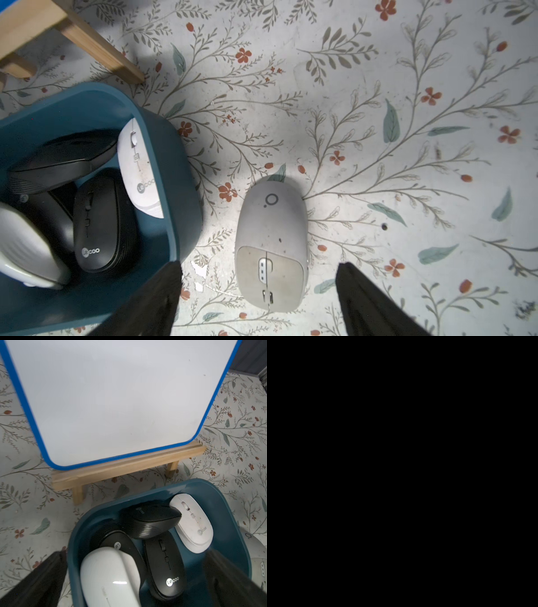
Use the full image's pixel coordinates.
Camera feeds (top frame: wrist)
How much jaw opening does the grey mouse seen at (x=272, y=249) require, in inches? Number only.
2.4

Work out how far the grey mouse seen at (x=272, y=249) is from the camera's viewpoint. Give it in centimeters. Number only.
14.6

